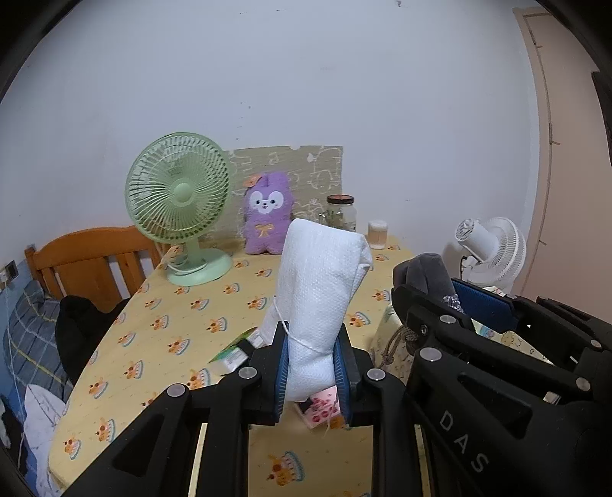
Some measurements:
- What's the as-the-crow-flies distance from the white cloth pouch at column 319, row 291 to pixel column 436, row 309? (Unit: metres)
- It comes to 0.056 metres.
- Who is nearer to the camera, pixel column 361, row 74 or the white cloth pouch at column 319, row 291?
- The closer one is the white cloth pouch at column 319, row 291.
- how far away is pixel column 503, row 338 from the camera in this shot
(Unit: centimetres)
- Looks like 24.0 centimetres.
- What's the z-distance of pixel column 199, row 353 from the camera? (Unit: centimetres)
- Estimated at 31.4 centimetres.
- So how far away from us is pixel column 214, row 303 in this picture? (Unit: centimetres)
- It's 43.1 centimetres away.
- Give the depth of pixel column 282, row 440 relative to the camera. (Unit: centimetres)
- Roughly 20.4 centimetres.
